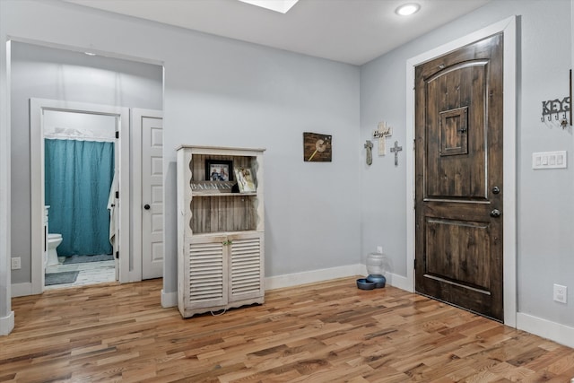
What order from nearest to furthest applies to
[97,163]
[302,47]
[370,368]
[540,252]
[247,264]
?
[370,368] → [540,252] → [247,264] → [302,47] → [97,163]

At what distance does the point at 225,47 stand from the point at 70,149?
3.54 m

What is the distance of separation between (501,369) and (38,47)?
501 cm

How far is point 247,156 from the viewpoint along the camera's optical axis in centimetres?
341

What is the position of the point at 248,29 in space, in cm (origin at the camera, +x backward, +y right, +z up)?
(-328, -37, 157)

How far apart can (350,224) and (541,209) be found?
2057 mm

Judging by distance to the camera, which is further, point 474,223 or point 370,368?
point 474,223

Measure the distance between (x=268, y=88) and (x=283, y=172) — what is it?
3.08 feet

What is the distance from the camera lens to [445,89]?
316 centimetres

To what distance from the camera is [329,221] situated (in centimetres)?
407

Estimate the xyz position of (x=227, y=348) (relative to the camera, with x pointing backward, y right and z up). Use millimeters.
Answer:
(-2318, -409, -1077)

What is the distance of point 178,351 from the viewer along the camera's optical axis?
2285 millimetres

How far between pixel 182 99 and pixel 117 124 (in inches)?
52.7

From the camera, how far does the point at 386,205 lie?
388cm

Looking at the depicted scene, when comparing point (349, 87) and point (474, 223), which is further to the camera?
point (349, 87)

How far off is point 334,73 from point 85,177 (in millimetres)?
4270

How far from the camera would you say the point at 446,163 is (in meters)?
3.15

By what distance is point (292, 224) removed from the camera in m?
3.84

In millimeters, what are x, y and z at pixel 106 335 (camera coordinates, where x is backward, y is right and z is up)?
(-2529, -1352, -1081)

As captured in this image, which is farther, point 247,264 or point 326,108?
point 326,108

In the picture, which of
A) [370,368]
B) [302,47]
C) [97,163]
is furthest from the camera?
[97,163]

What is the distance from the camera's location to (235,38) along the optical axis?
11.4ft

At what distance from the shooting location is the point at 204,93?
3365 millimetres
